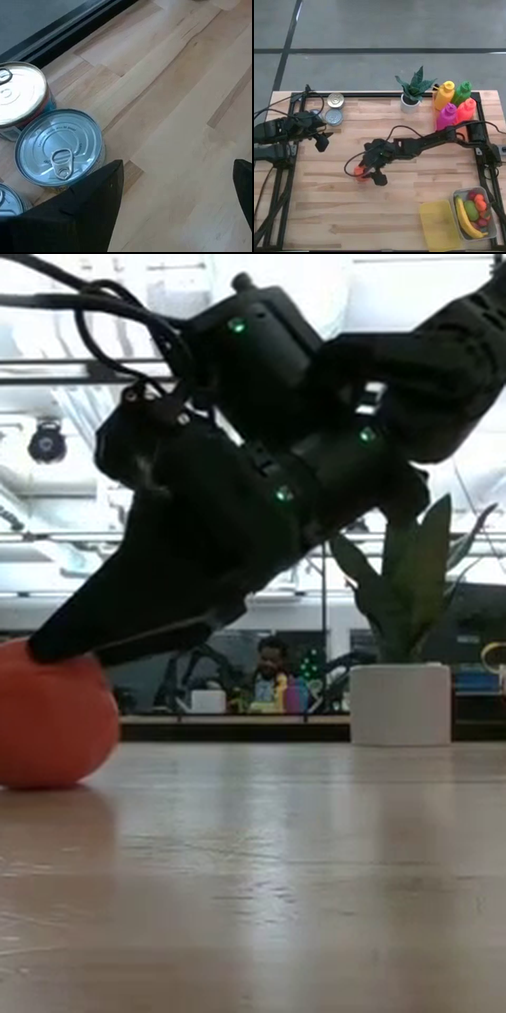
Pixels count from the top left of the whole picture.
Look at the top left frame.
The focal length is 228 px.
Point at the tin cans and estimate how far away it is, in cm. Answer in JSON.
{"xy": [59, 146], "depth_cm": 22.7}
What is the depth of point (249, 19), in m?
0.392
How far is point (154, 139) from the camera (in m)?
0.271
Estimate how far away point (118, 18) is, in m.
0.374
